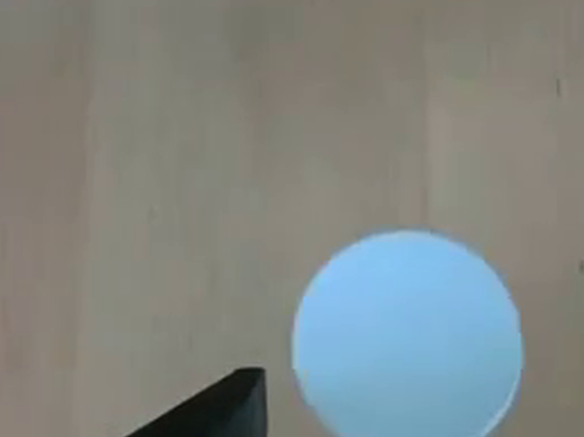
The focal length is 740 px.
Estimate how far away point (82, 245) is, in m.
0.20
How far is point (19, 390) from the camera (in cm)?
19.0
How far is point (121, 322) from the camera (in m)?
0.19
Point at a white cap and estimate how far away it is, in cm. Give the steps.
Location: (408, 347)
Endpoints: (290, 347), (524, 347)
Span in pixels = 524 − 290 = 234 px
Real span ≈ 3.6 cm
Distance = focal length × real span ÷ span in pixels = 740 × 3.6 ÷ 234 = 11.4 cm
